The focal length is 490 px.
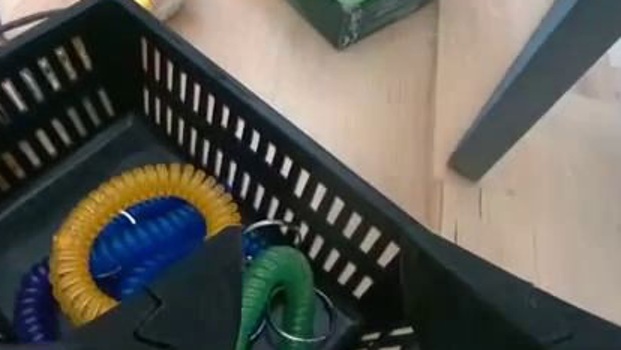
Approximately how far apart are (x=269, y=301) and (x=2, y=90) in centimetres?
11.2

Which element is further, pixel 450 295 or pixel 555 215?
pixel 555 215

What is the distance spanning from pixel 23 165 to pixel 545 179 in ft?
0.702

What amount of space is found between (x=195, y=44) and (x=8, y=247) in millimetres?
121

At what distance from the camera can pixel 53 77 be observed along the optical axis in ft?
0.546

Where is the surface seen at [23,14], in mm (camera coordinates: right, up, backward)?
(-141, 78, -227)

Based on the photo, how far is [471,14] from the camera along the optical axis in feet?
0.872

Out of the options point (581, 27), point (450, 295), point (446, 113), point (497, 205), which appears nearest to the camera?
point (450, 295)

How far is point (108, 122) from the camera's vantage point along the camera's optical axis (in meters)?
0.196

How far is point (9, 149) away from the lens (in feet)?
0.548

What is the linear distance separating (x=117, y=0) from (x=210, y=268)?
0.405ft

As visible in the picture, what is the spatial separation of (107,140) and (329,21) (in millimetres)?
115

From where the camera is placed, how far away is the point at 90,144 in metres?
0.194

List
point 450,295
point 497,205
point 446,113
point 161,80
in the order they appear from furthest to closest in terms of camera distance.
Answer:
point 446,113
point 497,205
point 161,80
point 450,295

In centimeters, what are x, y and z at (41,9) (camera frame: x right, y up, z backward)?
(-13.3, 8.1, -23.0)

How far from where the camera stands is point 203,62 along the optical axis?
15.6cm

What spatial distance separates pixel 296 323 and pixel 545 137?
0.148m

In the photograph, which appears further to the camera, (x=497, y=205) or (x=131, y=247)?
(x=497, y=205)

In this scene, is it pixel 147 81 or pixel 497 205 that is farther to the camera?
pixel 497 205

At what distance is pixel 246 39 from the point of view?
23.7cm

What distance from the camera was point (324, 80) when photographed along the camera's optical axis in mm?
230

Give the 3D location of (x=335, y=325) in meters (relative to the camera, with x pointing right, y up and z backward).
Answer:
(0.008, -0.052, -0.172)

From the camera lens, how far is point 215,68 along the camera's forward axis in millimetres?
155
